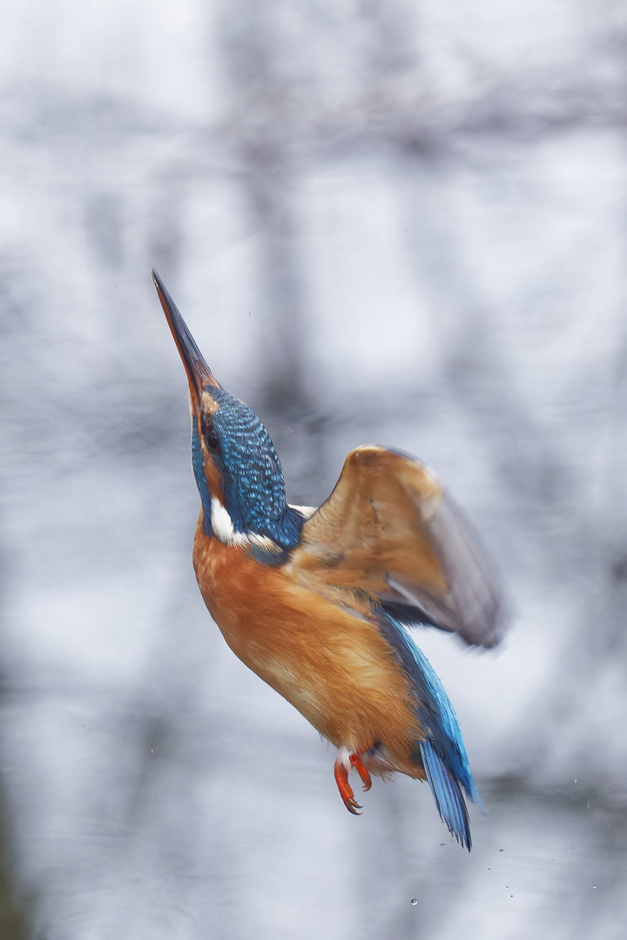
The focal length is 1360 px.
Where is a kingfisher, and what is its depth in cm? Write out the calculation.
Position in the image: (340, 590)
Edge pixels: (152, 275), (468, 849)
Apparent size = sqrt((468 - 152)^2 + (849 - 275)^2) = 655 px
Physical size: about 16.2 cm
Depth = focal length * physical size / apparent size = 1360 * 16.2 / 655 = 33.6 cm
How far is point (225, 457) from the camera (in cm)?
32.8
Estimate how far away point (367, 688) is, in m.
0.347
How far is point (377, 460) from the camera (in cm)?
30.1
